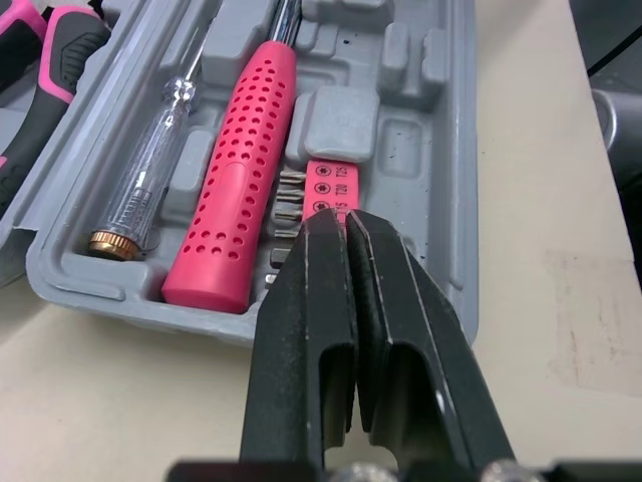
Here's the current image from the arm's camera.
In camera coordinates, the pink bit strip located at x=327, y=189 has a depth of 11.8 centimetres.
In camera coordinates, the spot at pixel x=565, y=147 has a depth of 14.8 centimetres.
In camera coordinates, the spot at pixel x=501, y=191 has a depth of 13.8 centimetres.
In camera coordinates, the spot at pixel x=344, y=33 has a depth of 16.6 centimetres.
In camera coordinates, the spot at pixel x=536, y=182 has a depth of 14.0 centimetres.
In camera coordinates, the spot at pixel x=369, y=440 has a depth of 7.0 centimetres.
